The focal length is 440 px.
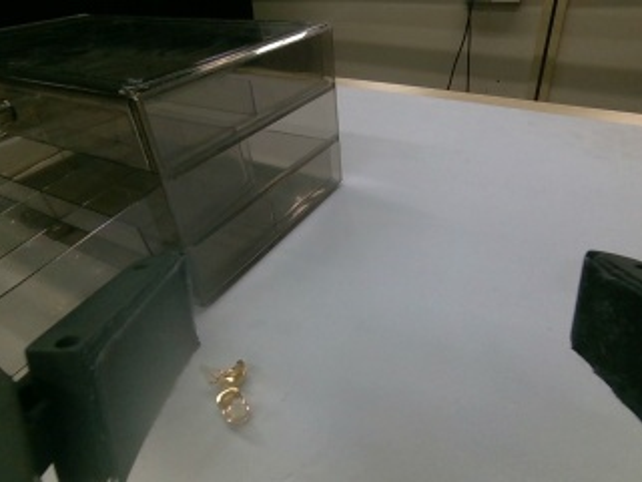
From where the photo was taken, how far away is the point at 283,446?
0.154 meters

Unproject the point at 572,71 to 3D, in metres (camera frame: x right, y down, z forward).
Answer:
(0.660, -0.444, 1.102)

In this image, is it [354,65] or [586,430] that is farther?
[354,65]

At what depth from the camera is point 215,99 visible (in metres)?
0.185

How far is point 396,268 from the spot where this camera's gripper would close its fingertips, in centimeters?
11.5

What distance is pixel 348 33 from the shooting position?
139.4cm

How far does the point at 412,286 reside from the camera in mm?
213

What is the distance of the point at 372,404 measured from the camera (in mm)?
163

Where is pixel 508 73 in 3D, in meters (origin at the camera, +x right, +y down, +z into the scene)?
(0.530, -0.473, 1.200)

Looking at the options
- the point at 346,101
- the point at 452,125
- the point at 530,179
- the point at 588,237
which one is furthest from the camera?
the point at 346,101

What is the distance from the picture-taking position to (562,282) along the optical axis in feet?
0.669

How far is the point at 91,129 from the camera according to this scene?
183mm

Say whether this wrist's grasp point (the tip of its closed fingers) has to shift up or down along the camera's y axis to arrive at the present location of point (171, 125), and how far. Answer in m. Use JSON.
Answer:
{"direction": "up", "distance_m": 0.051}

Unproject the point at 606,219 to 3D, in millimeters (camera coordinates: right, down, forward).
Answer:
(163, -12, 239)

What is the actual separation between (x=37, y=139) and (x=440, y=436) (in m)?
0.223

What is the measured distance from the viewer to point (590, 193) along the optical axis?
0.261m

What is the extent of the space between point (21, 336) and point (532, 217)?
27.0 centimetres

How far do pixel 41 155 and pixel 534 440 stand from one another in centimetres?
26.4

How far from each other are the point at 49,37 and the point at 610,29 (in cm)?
120.2

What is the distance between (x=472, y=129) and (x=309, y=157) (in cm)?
16.7

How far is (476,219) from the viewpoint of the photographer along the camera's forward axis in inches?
9.89

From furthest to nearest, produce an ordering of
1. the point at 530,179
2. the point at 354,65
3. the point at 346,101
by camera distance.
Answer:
the point at 354,65, the point at 346,101, the point at 530,179

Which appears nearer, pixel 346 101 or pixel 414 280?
pixel 414 280

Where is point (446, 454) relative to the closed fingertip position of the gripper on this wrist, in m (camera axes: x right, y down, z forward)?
(0.028, 0.066, 0.033)

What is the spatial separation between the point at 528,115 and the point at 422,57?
105.0 cm

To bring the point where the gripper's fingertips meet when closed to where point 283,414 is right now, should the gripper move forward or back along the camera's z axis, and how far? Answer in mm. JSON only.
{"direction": "forward", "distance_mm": 52}

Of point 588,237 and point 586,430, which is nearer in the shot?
point 586,430
